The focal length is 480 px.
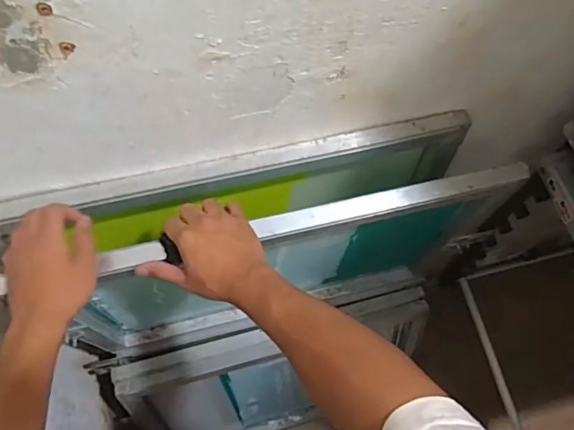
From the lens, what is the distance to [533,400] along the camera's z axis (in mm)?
1414

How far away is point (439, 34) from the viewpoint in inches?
20.52

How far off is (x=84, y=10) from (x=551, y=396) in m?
1.53

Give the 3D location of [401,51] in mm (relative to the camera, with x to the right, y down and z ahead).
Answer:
(127, -180, 525)

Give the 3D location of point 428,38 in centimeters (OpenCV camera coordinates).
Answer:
(15.5, -19.3, 52.1)

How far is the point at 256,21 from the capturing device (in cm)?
43.1

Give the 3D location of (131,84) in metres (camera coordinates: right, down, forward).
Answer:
(-0.151, -0.127, 0.463)

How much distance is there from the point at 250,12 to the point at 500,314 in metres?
1.29

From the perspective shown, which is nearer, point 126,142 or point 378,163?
point 126,142

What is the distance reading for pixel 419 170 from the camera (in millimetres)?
756

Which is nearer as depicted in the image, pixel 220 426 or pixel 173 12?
pixel 173 12

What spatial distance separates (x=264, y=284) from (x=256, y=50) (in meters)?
0.23

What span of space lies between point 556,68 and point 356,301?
58.1cm

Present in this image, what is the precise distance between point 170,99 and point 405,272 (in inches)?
27.19

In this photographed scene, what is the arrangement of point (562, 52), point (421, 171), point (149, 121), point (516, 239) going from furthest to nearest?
point (516, 239) > point (421, 171) > point (562, 52) > point (149, 121)

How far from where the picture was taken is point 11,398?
39.4cm

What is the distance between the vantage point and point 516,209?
1014 mm

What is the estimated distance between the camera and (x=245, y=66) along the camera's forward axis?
1.576 feet

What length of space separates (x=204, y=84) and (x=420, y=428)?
1.205 feet

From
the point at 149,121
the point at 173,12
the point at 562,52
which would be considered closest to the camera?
the point at 173,12

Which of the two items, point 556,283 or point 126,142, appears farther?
point 556,283

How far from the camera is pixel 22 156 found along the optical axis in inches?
20.84

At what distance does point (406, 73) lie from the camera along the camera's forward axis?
56.4cm
